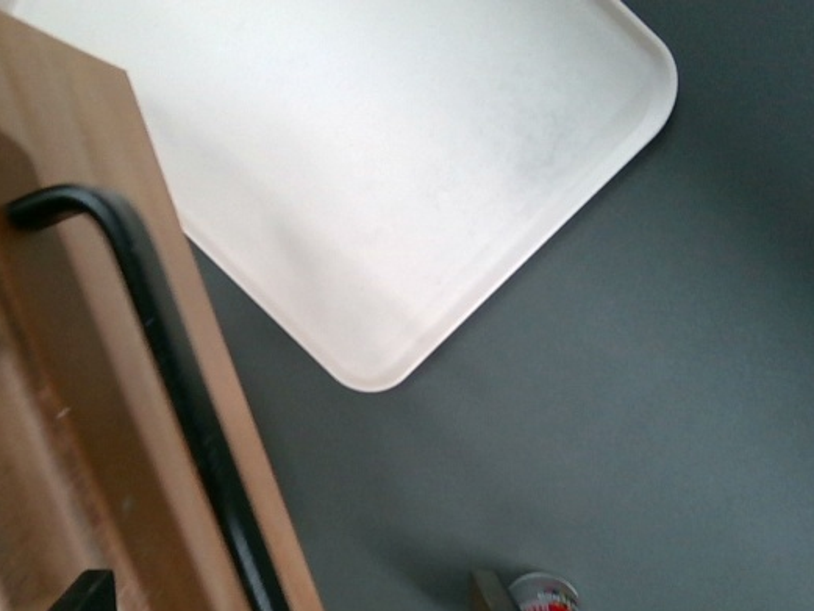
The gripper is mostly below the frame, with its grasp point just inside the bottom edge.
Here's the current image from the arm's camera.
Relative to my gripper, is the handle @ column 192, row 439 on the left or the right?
left

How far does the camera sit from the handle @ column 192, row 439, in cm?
15.5

